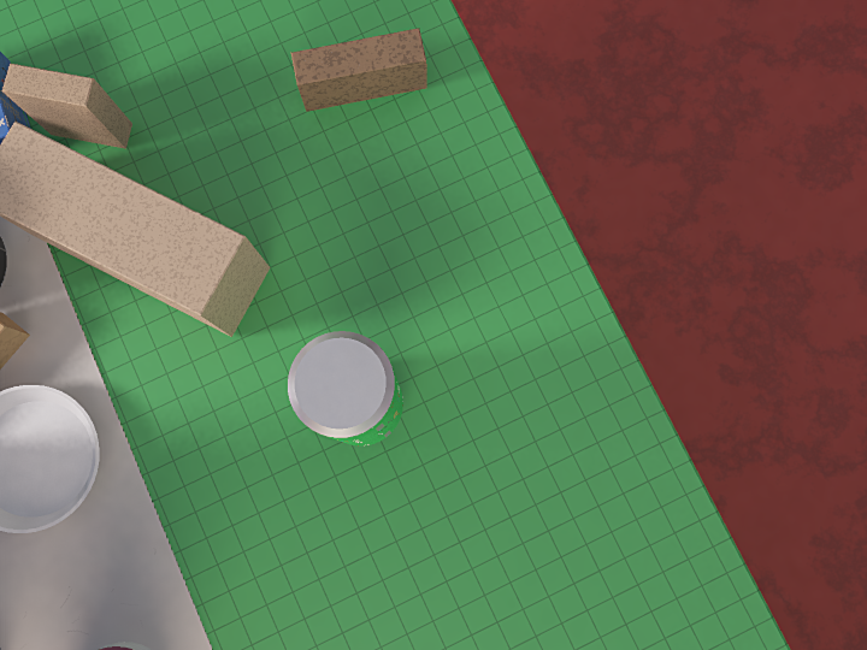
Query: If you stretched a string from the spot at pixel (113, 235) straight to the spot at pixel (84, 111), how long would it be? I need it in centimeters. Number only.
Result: 9.0
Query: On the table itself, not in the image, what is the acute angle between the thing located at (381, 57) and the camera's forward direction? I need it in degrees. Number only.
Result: 78
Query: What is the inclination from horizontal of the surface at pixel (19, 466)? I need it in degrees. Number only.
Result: 0
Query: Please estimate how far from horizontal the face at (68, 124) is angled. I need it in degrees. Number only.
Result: 90
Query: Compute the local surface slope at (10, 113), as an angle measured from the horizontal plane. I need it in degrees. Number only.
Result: 89
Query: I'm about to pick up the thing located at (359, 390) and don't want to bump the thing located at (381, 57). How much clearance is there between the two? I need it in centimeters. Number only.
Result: 17.5
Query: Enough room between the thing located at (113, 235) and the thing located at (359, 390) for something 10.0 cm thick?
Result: no
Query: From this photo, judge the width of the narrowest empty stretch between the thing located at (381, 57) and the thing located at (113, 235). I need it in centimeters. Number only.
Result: 10.6
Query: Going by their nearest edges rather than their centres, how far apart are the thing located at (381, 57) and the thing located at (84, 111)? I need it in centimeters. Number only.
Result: 11.6
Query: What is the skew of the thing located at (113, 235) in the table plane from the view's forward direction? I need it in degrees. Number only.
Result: 63
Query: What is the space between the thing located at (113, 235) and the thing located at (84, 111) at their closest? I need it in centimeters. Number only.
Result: 2.0
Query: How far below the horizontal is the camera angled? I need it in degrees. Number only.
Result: 80
